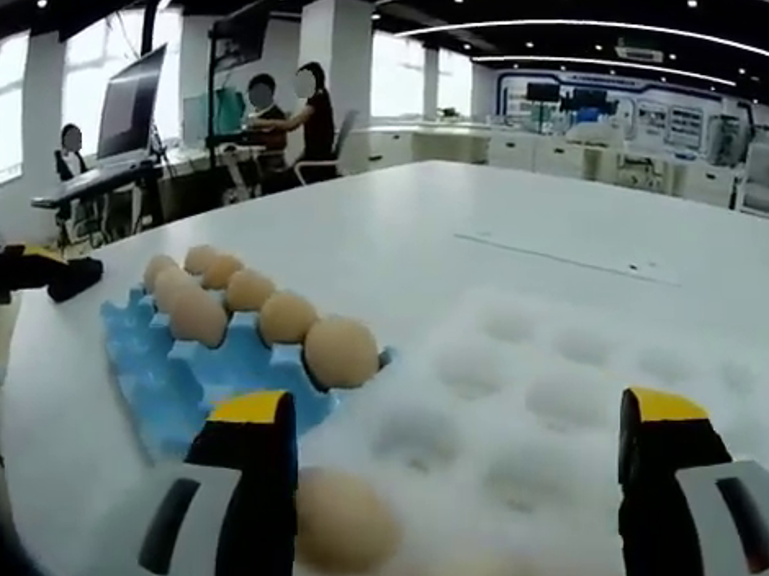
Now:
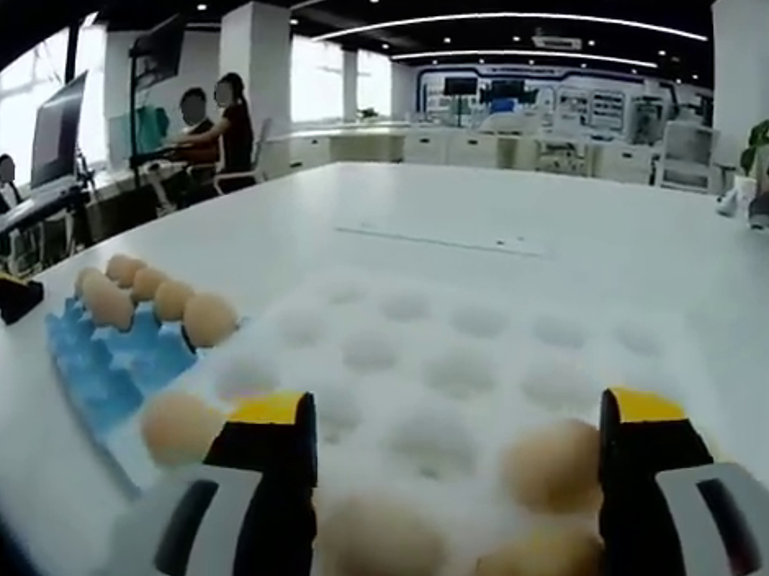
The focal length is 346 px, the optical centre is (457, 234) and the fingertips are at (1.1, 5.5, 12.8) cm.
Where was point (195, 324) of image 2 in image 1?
[323, 354]
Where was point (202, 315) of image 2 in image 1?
[333, 344]
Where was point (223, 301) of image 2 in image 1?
[361, 328]
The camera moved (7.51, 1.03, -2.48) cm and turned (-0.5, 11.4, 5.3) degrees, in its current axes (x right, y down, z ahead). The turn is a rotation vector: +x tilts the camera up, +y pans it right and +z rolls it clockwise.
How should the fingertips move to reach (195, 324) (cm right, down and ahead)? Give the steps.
In image 1: (323, 354)
Lens distortion: too large to triangulate
Depth by eye ≈ 17.4 cm
Right of the camera ≈ -17.2 cm
Down from the camera ≈ 5.9 cm
Offset = (right, down, depth) - fingertips = (-17.2, 5.9, 17.4) - (1.1, 5.5, 12.8) = (-18.3, 0.4, 4.6) cm
Would the fingertips close on that exact spot? no
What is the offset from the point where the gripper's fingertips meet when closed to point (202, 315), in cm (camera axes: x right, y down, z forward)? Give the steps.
In image 1: (333, 344)
Lens distortion: too large to triangulate
Depth by eye ≈ 17.8 cm
Right of the camera ≈ -16.8 cm
Down from the camera ≈ 5.3 cm
Offset = (right, down, depth) - fingertips = (-16.8, 5.3, 17.8) - (1.1, 5.5, 12.8) = (-17.9, -0.2, 5.0) cm
Would the fingertips close on that exact spot? no
